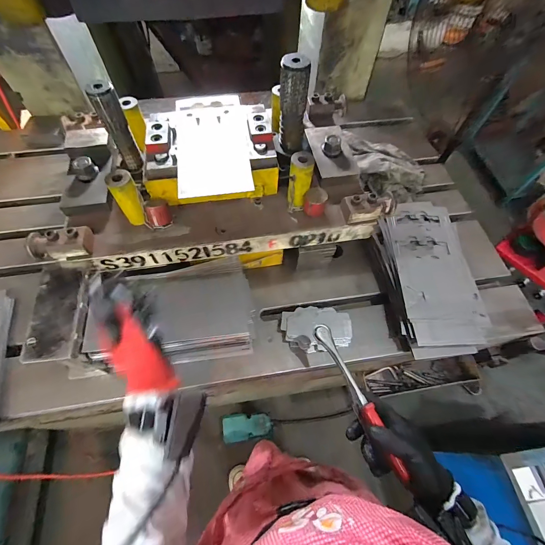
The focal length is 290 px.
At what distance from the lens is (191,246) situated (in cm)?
53.2

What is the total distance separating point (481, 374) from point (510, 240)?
3.294ft

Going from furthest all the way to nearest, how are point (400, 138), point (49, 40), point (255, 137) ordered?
point (400, 138), point (49, 40), point (255, 137)

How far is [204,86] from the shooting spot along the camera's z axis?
221.5 centimetres

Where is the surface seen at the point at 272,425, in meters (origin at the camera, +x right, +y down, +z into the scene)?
(-0.001, 0.670, 1.289)

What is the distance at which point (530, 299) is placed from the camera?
102.4 centimetres

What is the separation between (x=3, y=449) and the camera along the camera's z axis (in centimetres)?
113.0

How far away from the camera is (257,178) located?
1.794ft

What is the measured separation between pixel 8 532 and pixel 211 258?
52.88 inches

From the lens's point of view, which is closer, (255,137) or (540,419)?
(255,137)

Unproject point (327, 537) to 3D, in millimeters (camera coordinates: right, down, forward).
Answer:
(45, 216, 240)

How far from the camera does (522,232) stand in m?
0.953

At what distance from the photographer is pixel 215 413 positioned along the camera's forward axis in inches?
50.56

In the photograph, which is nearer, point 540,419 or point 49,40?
point 49,40

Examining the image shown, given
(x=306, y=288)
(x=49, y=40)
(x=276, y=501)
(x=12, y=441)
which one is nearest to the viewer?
(x=276, y=501)

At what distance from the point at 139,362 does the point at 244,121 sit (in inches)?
17.53

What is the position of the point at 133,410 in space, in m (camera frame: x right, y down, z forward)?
(-0.161, 0.159, 0.340)

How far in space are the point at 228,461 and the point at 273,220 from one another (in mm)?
1135

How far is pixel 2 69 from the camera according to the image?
2.444ft

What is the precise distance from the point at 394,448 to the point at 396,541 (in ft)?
0.488

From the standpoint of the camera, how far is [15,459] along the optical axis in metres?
1.161

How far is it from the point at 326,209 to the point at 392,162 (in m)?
0.314

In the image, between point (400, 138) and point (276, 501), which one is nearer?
point (276, 501)
